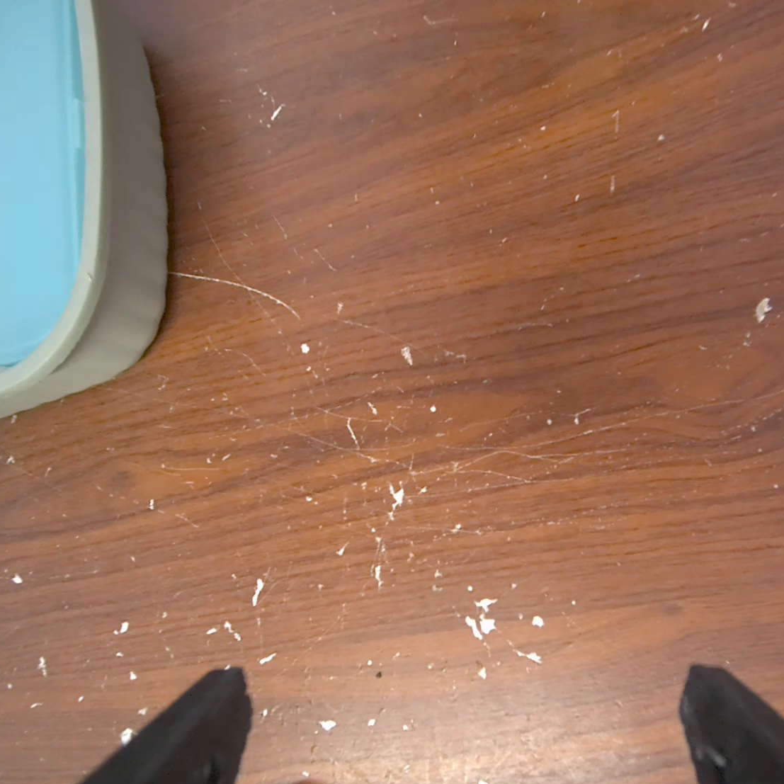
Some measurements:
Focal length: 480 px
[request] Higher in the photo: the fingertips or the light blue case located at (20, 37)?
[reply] the light blue case located at (20, 37)
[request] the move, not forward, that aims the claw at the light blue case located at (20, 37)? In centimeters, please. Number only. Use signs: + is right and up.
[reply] -23.6, 15.1
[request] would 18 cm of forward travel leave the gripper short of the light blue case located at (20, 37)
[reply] yes
